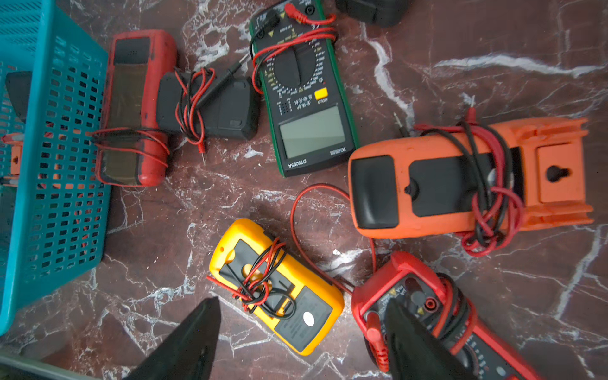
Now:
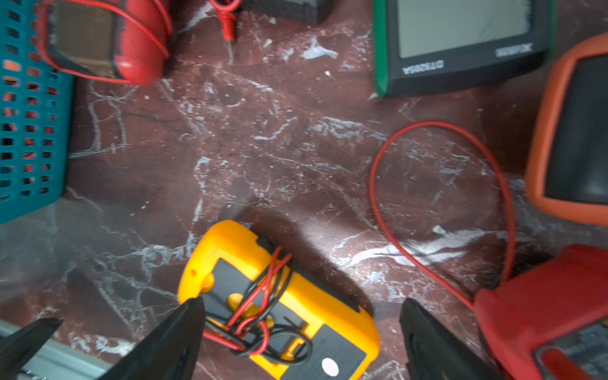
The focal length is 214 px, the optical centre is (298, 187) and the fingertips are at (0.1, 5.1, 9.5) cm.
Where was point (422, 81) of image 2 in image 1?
[299, 170]
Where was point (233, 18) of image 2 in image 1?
[203, 142]
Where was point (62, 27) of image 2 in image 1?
[109, 162]
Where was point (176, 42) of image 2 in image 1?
[173, 156]
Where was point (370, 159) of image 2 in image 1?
[289, 212]
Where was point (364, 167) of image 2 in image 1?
[287, 217]
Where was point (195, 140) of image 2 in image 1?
[186, 212]
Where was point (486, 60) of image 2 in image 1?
[326, 157]
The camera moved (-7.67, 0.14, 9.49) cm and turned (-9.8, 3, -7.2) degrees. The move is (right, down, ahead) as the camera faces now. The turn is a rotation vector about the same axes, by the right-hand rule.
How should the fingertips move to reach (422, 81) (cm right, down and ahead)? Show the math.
Match in image 1: (299, 170)
Lens distortion: small
Corrected for the turn = (299, 170) rotated by (9.8, -3, 7.2) degrees = (292, 132)
Shift in x = 292 − 422 = -130 px
Pixels from centre = 292 − 298 = -6 px
Depth = (focal length × move right − pixels from centre × move ahead) / shift = (214 × (-7.67) − (-6) × 9.49) / (-130) = (-1641.38 − (-56.94)) / (-130) = -1584.44 / (-130) = 12.2 cm
Right of the camera ≈ 7.1 cm
Down from the camera ≈ -5.6 cm
Offset = (right, down, depth) − fingertips = (7.1, -5.6, 12.2) − (0.1, 5.1, 9.5) = (7.0, -10.7, 2.7) cm
Between the fingers? no
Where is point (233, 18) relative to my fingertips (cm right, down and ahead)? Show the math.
Match in image 1: (203, 142)
Lens distortion: small, but non-square pixels can throw off triangulation
Depth by eye ≈ 16.0 cm
Right of the camera ≈ -4.9 cm
Down from the camera ≈ -11.8 cm
Offset = (right, down, depth) − fingertips = (-4.9, -11.8, 16.0) − (0.1, 5.1, 9.5) = (-5.0, -16.9, 6.5) cm
Between the fingers? no
